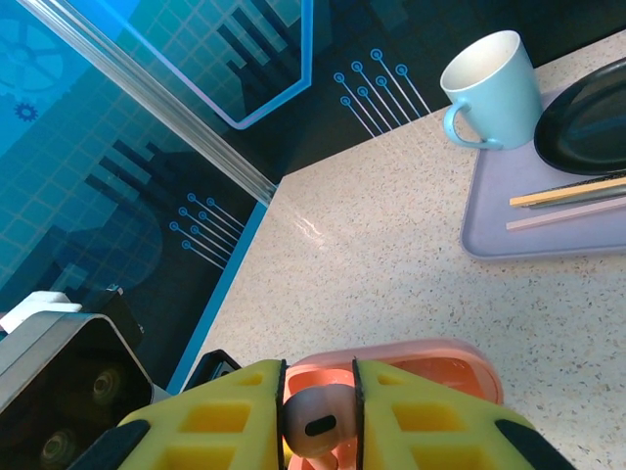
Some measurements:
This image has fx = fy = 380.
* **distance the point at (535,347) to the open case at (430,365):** 10 inches
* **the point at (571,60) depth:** 18 inches
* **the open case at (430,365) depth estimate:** 4 inches
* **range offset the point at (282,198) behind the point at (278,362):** 28 inches
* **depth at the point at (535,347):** 12 inches
